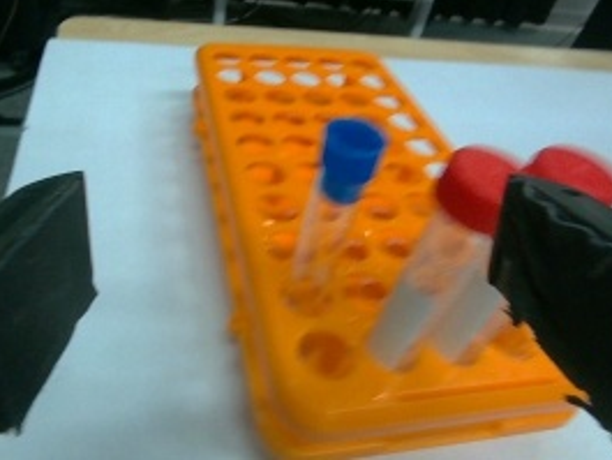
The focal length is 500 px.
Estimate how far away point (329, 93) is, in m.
0.294
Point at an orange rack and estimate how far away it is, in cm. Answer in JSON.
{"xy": [340, 407], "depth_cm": 14.7}
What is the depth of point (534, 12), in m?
2.456
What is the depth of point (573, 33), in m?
2.523
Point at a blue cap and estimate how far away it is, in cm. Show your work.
Location: (354, 142)
Endpoints: (345, 201), (357, 121)
Size in pixels = sqrt((357 - 345)**2 + (201 - 121)**2) = 81 px
Physical size ~ 2.2 cm
Depth = focal length * physical size / size in pixels = 500 * 2.2 / 81 = 13.6 cm
